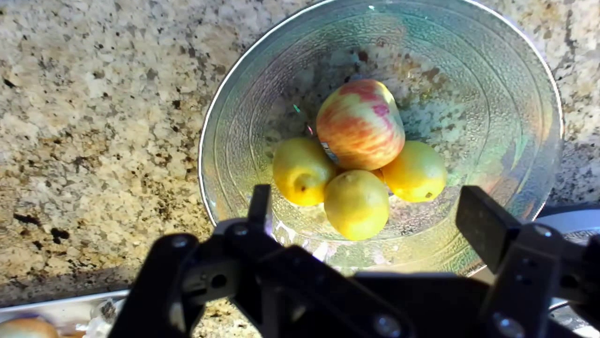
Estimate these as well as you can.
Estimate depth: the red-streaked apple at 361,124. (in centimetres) 27.8
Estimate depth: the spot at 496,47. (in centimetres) 25.7
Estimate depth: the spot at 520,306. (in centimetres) 7.5
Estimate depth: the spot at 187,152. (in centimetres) 38.7
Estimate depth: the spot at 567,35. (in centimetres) 32.5
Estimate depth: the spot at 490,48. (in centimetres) 26.3
